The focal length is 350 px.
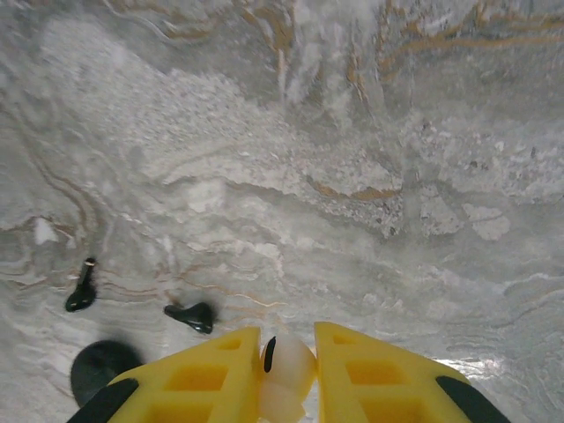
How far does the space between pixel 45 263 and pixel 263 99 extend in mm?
190

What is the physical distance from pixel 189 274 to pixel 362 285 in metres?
0.091

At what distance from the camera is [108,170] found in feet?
0.651

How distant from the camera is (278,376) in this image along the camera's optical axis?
0.088 metres

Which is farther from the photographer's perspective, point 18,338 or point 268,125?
point 18,338

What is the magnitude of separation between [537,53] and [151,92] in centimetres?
16.9

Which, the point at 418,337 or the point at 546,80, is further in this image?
the point at 418,337

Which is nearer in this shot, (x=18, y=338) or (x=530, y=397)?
(x=530, y=397)

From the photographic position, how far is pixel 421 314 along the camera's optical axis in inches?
5.49

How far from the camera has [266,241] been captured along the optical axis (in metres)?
0.164

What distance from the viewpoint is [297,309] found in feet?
0.529

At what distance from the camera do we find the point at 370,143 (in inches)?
5.52

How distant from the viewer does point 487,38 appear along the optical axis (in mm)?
121

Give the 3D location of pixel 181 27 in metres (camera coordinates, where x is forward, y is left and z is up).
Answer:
(0.169, 0.051, 0.091)

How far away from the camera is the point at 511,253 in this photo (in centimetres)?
12.5

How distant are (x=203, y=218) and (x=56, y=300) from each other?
0.447 feet

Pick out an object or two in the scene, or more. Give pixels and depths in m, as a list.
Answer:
- round black disc (102,368): 0.193 m

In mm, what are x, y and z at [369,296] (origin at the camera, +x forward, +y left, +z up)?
(147, -37, -36)
